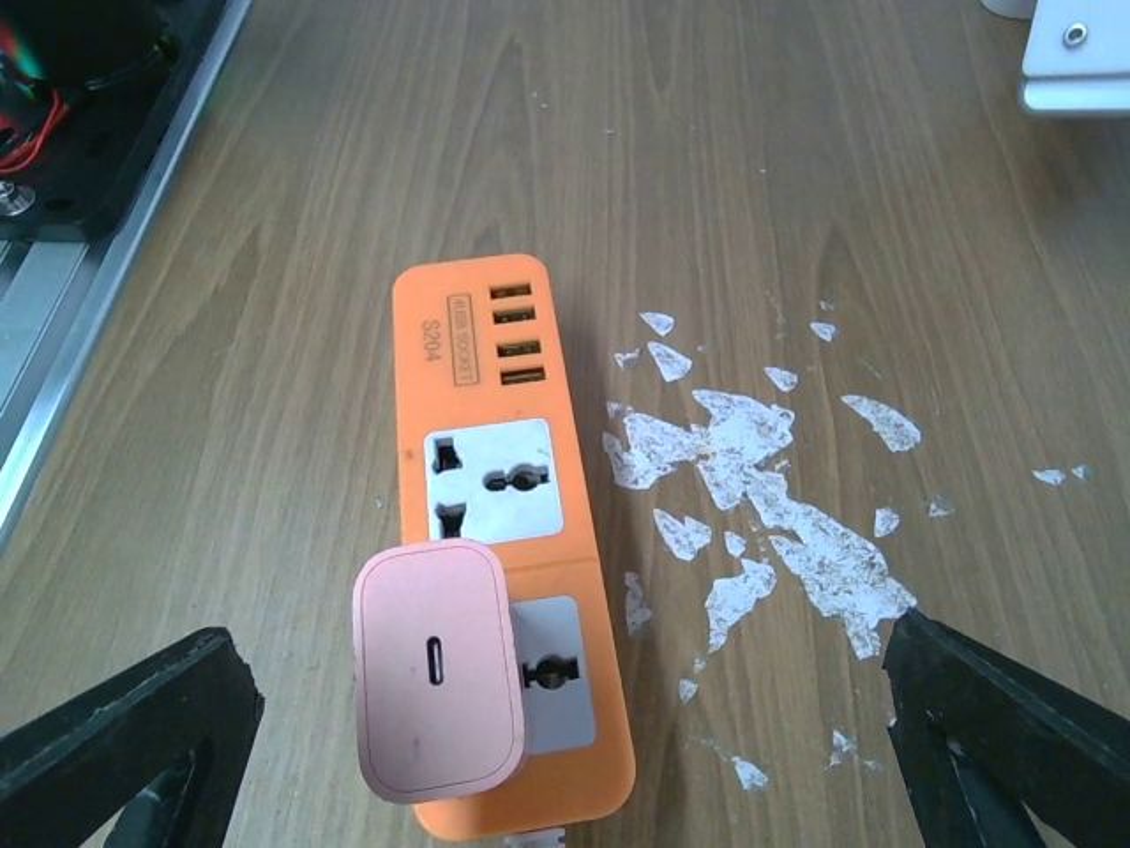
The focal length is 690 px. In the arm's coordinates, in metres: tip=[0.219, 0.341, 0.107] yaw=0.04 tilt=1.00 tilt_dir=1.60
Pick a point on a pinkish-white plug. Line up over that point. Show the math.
Pinkish-white plug: pixel (436, 672)
Where the gripper would land: (563, 727)
Offset right in the image ≈ -0.022 m
Offset up in the image ≈ 0.003 m
Image right, in the arm's axes = (cos(yaw), sin(yaw)) = (cos(0.04), sin(0.04)) = (0.999, 0.040)
Image up, in the arm's axes = (-sin(yaw), cos(yaw)) = (-0.040, 0.999)
Move = offset right · image right + offset up · image up = -0.022 · (0.999, 0.040) + 0.003 · (-0.040, 0.999) = (-0.022, 0.002) m
New position = tip + move = (0.219, 0.341) + (-0.022, 0.002) = (0.197, 0.343) m
Length of the move = √((-0.022)² + 0.002²) = 0.022 m
Lined up before the move (within 0.02 m)? 0.022 ≥ 0.02, so no
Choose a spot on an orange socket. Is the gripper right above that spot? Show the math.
Orange socket: pixel (486, 414)
Where the gripper would land: (563, 727)
Offset right in the image ≈ -0.021 m
Offset up in the image ≈ 0.080 m
Image right, in the arm's axes = (cos(yaw), sin(yaw)) = (cos(0.04), sin(0.04)) = (0.999, 0.040)
Image up, in the arm's axes = (-sin(yaw), cos(yaw)) = (-0.040, 0.999)
Move = offset right · image right + offset up · image up = -0.021 · (0.999, 0.040) + 0.080 · (-0.040, 0.999) = (-0.024, 0.079) m
New position = tip + move = (0.219, 0.341) + (-0.024, 0.079) = (0.195, 0.420) m
Length of the move = √((-0.024)² + 0.079²) = 0.083 m
Lined up (within 0.02 m)? 0.083 ≥ 0.02, so no
